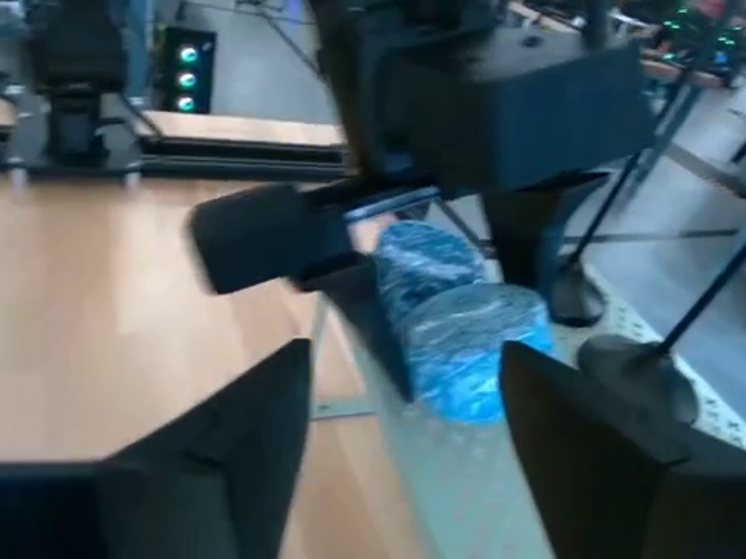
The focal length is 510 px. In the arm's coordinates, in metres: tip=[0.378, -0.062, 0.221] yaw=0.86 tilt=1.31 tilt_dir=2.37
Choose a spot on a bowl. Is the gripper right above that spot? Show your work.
Bowl: at (468, 336)
Where the gripper would land: below the picture
Gap right in the picture: about 0.045 m
Gap up in the picture: about 0.076 m
Picture right, in the arm's axes = (cos(yaw), sin(yaw)) = (cos(0.86), sin(0.86)) = (0.652, 0.758)
Picture up, in the arm's axes = (-sin(yaw), cos(yaw)) = (-0.758, 0.652)
Move = gap right * picture right + gap up * picture up = 0.045 * (0.652, 0.758) + 0.076 * (-0.758, 0.652) = (-0.028, 0.084) m
Goal = tip + move = (0.378, -0.062) + (-0.028, 0.084) = (0.350, 0.022) m
Length of the move = sqrt((-0.028)^2 + 0.084^2) = 0.089 m
Lined up (within 0.02 m)? 0.089 >= 0.02, so no
